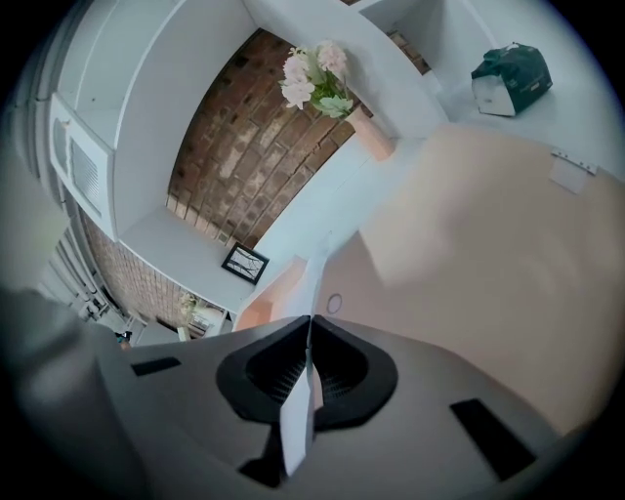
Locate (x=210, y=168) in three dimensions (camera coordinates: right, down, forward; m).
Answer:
(-0.380, -0.288, 0.452)

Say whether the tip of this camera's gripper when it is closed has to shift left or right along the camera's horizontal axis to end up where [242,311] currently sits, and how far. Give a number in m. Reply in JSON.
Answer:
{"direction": "left", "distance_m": 0.147}

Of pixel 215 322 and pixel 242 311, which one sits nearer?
pixel 242 311

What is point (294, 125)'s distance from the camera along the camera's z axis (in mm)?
391

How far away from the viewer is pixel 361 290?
0.561 feet

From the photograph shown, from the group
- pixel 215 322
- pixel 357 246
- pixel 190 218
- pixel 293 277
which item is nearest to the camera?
pixel 357 246

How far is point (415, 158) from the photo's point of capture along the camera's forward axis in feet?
0.728

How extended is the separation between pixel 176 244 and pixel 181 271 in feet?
0.369

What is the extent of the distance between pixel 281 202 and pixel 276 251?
192 mm

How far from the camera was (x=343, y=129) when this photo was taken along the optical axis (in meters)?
0.399

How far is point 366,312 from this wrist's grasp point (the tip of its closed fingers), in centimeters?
8.0

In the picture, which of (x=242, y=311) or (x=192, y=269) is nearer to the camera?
(x=242, y=311)

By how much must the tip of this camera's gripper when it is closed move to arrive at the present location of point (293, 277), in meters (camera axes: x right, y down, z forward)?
(-0.029, 0.007, 0.166)

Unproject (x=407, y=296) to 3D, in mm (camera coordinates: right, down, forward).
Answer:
(89, 48, 121)

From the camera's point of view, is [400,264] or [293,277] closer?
[400,264]

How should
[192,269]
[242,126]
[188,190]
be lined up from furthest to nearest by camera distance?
[188,190]
[192,269]
[242,126]

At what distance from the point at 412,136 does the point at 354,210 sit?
231mm

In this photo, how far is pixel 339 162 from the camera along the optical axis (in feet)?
1.291

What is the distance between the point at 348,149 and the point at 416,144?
0.188 m

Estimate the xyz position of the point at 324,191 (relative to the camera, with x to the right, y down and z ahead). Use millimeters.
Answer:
(37, -167, 445)

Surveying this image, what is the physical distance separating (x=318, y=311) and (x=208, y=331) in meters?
1.508

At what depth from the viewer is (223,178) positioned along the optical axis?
0.479 m

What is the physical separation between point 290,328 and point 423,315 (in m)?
0.106

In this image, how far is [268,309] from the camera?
0.334 metres

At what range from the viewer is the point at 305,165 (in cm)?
47.0

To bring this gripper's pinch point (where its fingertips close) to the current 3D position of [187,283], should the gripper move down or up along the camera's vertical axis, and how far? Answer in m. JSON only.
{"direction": "down", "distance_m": 0.068}

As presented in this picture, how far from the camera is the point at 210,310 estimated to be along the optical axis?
2.920ft
